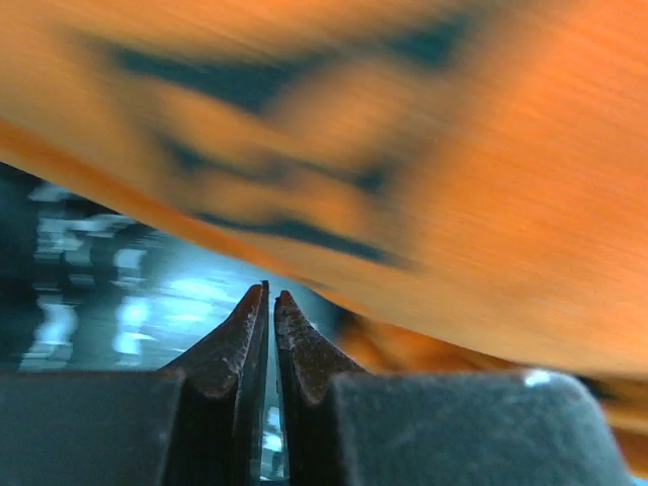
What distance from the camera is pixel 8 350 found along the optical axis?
17.6cm

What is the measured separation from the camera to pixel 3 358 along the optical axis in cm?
17.6

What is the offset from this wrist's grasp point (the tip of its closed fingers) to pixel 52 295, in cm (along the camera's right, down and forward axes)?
(-10.2, 0.4, 3.4)

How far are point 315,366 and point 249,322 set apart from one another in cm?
3.1

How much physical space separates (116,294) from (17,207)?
0.057 m

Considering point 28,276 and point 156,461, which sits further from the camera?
point 28,276

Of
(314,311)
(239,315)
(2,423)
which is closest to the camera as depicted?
(2,423)

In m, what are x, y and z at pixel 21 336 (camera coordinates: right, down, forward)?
(-0.133, 0.041, 0.178)

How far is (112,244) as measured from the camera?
192 millimetres

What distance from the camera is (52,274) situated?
0.593 ft

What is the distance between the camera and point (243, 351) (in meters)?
0.089

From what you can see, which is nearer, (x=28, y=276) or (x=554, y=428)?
(x=554, y=428)

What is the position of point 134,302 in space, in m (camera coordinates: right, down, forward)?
(-0.091, 0.028, 0.200)

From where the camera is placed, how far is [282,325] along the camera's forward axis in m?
0.108

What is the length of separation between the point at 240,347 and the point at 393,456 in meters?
0.065

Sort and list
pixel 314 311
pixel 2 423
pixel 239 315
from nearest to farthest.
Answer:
1. pixel 2 423
2. pixel 239 315
3. pixel 314 311

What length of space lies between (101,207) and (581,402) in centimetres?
19.5

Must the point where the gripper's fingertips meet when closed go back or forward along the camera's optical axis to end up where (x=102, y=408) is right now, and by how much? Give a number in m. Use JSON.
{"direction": "back", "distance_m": 0.117}

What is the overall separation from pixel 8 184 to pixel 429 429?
7.76 inches

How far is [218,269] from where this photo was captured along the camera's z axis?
0.219 metres

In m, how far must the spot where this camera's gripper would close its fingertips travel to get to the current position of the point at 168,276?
0.082

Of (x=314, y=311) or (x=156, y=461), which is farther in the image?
(x=314, y=311)

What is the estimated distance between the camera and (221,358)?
3.35 inches

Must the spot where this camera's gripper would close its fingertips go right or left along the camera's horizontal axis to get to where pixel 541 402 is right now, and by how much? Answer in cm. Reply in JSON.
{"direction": "right", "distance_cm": 3.5}

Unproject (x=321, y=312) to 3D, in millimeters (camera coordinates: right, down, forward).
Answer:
(-2, 40, 253)

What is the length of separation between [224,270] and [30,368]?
9.9cm

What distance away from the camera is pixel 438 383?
0.035 meters
